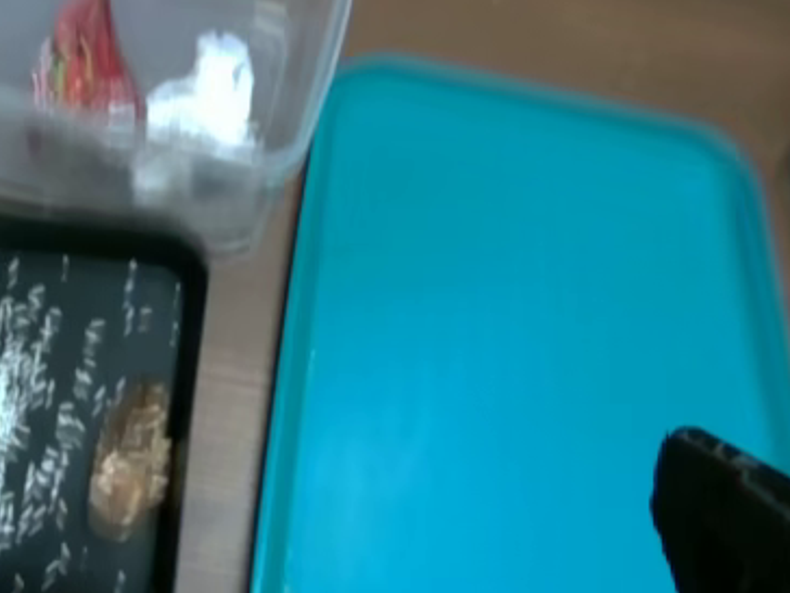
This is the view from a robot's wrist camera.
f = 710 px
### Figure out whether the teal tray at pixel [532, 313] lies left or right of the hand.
right

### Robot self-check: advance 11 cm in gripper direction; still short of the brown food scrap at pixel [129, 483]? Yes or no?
yes

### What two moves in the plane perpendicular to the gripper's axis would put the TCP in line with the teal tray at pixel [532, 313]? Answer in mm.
123 mm right; 165 mm down

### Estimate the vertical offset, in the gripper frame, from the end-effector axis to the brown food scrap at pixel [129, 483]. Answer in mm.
173 mm down

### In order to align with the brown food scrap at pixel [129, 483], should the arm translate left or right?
left

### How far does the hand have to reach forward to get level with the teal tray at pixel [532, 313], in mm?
around 271 mm

